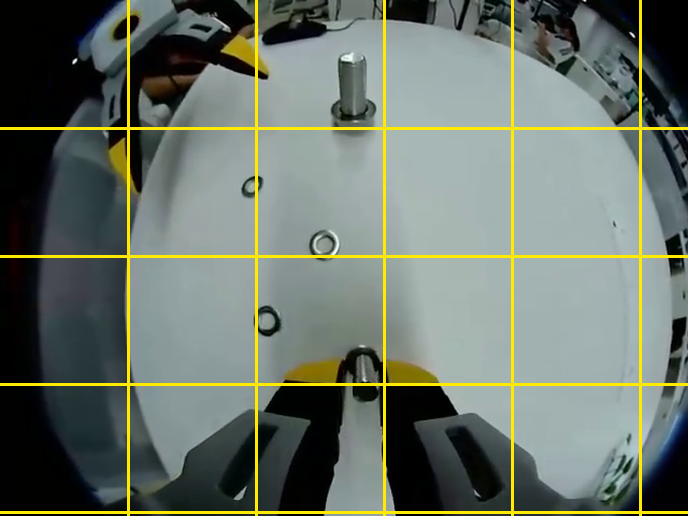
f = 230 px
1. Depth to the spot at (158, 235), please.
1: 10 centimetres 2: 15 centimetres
2
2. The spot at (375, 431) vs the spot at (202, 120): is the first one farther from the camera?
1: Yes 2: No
2
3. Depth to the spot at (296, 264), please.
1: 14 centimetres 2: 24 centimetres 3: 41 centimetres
1
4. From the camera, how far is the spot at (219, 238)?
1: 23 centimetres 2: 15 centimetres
2
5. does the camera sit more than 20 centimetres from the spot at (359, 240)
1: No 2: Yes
1
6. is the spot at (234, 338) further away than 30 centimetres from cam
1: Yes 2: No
2
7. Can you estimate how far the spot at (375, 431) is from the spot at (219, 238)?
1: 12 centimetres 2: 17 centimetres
2
